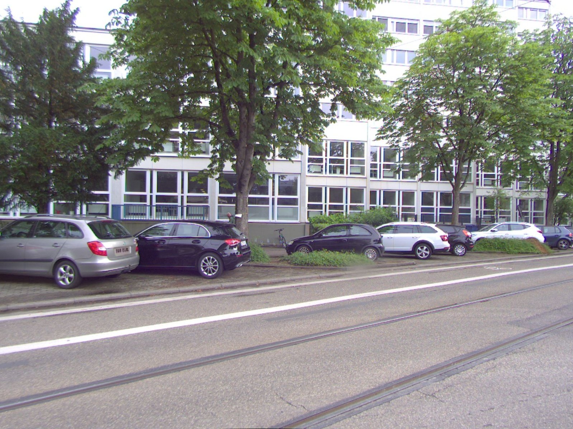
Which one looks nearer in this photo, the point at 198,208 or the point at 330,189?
the point at 198,208

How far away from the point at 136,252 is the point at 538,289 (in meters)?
9.14

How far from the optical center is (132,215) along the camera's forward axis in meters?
20.2

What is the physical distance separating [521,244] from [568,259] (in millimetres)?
4631

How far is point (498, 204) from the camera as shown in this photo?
35.1 m

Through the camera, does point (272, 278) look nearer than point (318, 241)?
Yes

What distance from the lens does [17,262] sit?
7.40 metres

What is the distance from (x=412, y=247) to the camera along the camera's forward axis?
15.2 m

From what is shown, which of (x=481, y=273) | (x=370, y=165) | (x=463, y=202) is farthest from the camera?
(x=463, y=202)

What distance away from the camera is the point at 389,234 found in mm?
15352

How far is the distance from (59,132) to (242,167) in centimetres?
679

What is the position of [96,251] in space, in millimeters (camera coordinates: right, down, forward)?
(-3979, 739, 7144)

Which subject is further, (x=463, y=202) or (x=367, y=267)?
(x=463, y=202)

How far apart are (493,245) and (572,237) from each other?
34.0 feet

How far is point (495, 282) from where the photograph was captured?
8.71m

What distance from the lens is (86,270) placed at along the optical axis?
7082mm

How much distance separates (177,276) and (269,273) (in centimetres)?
239

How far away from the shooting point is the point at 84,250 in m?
7.18

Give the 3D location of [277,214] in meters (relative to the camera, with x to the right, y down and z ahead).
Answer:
(-0.55, 0.02, 21.96)

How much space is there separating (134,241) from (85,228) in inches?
51.1

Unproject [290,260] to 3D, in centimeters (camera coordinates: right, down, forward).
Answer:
(12, 142, 1120)

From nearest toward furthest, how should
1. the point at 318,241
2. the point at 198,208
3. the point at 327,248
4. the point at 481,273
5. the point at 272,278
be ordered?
the point at 272,278 < the point at 481,273 < the point at 327,248 < the point at 318,241 < the point at 198,208

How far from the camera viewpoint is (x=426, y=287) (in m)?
7.99
